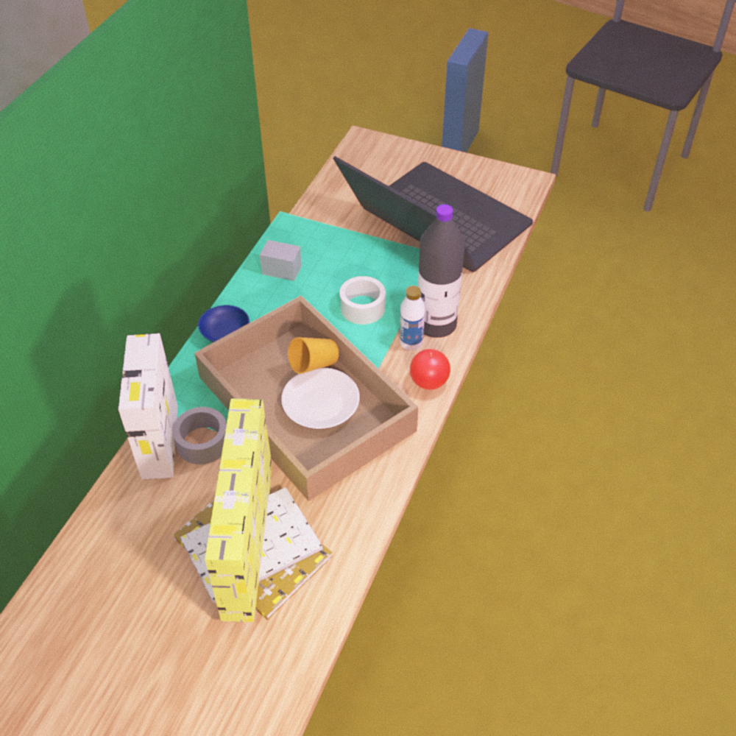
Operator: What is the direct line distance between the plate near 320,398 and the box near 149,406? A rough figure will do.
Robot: Somewhere around 39 centimetres.
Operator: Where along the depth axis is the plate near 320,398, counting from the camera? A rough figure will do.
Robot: Around 190 centimetres.
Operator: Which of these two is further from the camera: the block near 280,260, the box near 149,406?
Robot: My answer is the block.
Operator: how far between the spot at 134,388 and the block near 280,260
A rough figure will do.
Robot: It's about 56 centimetres.
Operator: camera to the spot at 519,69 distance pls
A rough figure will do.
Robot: That's 414 centimetres.
